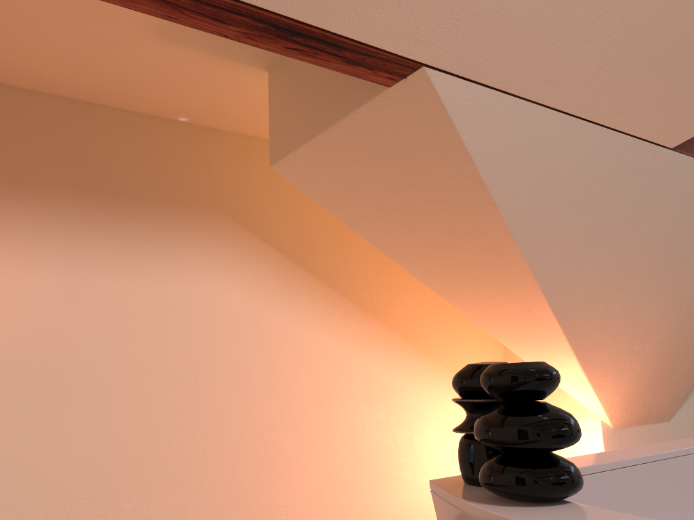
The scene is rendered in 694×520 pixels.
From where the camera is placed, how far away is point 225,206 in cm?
254

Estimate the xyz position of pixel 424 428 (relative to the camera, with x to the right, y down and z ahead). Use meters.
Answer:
(0.38, 0.71, 2.94)

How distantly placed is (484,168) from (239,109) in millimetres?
1183

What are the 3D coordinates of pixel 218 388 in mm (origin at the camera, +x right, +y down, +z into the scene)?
(-510, 415, 2386)

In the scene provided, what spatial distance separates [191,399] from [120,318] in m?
0.41

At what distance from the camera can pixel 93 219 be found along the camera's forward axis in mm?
2228

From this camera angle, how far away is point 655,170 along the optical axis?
6.63ft

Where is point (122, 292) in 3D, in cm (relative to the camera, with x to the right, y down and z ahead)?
(-84, 3, 224)

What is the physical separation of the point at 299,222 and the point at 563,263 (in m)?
1.20

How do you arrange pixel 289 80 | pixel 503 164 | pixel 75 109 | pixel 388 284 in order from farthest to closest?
pixel 388 284
pixel 75 109
pixel 289 80
pixel 503 164

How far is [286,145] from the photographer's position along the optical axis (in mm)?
1961

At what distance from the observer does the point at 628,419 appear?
2895 mm

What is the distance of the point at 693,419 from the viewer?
328 centimetres

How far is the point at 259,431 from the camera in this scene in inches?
96.7

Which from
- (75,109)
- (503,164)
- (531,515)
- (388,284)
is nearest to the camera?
(531,515)

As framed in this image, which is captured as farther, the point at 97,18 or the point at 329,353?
the point at 329,353

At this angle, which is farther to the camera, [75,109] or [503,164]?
[75,109]

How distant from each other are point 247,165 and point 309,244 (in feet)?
1.45

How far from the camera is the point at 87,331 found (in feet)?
7.04

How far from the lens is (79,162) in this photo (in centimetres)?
224

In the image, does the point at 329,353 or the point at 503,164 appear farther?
the point at 329,353

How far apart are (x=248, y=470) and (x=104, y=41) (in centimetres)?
165

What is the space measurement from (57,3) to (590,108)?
1559 mm
